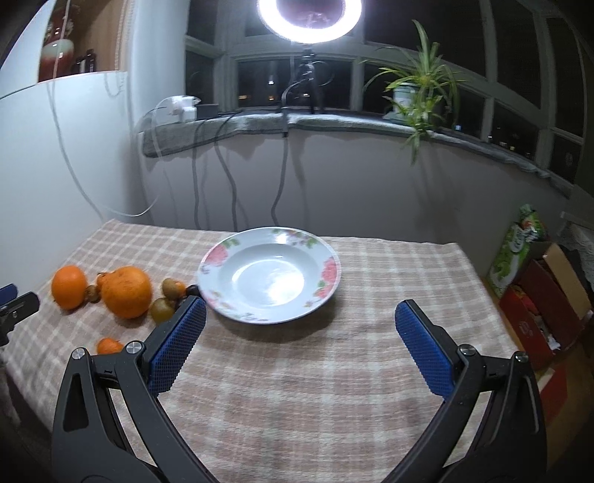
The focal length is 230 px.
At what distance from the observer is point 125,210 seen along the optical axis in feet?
1.69

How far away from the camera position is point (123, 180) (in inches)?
19.40

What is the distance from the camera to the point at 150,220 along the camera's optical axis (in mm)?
633

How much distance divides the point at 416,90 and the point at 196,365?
0.66m

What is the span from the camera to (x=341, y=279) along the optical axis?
31.2 centimetres

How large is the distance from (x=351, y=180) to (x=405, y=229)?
20.8 centimetres

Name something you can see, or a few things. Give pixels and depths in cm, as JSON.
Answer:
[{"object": "plate", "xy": [330, 269], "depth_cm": 28.4}, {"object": "counter", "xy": [297, 390], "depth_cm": 17.6}]

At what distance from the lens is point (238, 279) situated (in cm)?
29.8

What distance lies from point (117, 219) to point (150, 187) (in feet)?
0.48

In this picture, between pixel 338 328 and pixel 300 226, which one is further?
pixel 300 226

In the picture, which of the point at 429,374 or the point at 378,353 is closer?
the point at 429,374

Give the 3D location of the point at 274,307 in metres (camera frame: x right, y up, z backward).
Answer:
(-0.029, -0.085, -0.258)

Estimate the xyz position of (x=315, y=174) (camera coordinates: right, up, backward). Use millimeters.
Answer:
(39, 141, -525)

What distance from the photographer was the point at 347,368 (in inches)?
7.73

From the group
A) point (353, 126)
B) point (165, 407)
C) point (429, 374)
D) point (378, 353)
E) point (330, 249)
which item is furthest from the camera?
point (353, 126)

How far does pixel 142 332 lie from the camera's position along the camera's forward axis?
0.21 metres

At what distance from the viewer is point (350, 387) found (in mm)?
177

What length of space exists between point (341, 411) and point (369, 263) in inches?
8.96
